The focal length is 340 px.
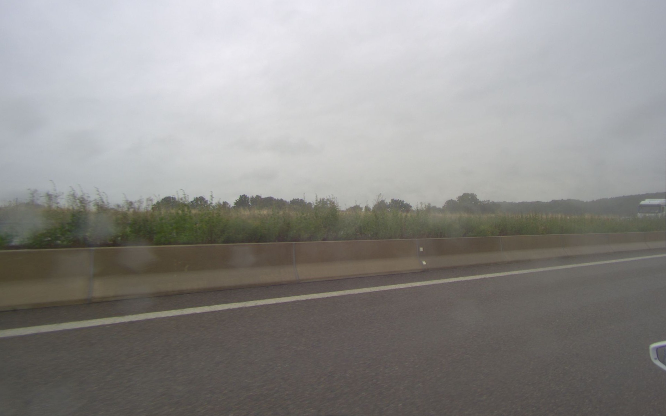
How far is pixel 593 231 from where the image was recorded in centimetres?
1394

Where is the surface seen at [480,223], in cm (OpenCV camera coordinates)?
(466, 40, 1099)

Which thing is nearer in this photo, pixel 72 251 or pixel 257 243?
pixel 72 251

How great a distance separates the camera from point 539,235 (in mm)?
11854

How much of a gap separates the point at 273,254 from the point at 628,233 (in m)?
16.7

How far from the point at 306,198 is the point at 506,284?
4.80 meters

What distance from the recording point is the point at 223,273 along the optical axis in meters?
6.46

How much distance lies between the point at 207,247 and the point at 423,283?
4.35 meters

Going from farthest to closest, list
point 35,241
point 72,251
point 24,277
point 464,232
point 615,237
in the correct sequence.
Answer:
point 615,237 → point 464,232 → point 35,241 → point 72,251 → point 24,277

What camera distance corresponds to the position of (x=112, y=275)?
5.58 m

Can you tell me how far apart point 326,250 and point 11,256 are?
527cm

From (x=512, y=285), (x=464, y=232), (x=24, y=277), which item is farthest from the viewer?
(x=464, y=232)

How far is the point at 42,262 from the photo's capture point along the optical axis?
5.16m

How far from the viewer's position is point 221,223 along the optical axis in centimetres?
705

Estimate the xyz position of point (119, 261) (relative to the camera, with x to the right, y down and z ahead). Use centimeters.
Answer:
(-357, 82, 565)

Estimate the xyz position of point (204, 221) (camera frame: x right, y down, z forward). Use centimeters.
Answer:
(-277, 21, 722)

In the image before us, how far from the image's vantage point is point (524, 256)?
435 inches

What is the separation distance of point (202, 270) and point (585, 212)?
18.9 m

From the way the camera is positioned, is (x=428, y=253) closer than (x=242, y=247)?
No

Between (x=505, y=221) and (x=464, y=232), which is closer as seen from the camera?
(x=464, y=232)

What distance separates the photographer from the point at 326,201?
8835mm

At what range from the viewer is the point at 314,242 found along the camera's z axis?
756cm

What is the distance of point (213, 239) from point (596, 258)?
39.6 ft
